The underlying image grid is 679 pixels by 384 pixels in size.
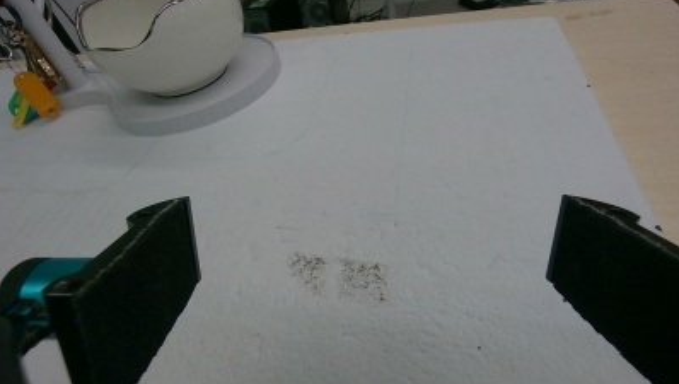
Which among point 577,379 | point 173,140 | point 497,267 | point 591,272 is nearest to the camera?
point 591,272

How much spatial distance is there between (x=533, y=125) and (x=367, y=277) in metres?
0.150

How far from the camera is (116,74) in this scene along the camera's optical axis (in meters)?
0.292

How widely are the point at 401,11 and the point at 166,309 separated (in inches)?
88.48

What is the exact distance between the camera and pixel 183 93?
1.045ft

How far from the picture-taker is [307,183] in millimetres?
234

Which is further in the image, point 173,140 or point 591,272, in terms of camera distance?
point 173,140

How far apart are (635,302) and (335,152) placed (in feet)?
0.645

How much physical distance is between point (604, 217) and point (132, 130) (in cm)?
34.1

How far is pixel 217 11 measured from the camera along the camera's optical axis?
0.938ft

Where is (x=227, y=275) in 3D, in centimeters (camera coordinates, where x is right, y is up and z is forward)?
(-5.9, -4.4, 19.2)

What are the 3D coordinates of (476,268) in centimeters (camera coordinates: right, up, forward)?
(6.3, -3.5, 17.1)

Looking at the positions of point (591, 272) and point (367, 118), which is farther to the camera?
point (367, 118)

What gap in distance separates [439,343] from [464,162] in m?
0.113

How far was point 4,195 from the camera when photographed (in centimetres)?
28.6

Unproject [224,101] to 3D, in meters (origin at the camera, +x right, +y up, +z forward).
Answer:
(-0.096, 0.075, 0.306)

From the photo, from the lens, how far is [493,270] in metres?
0.169

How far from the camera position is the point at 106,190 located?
267 millimetres

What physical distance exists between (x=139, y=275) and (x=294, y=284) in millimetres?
119

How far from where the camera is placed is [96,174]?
0.283 metres

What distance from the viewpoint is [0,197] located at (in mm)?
284

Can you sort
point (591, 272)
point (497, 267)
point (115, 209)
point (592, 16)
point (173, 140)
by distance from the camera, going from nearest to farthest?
point (591, 272) → point (497, 267) → point (115, 209) → point (173, 140) → point (592, 16)

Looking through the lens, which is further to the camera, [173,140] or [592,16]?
[592,16]
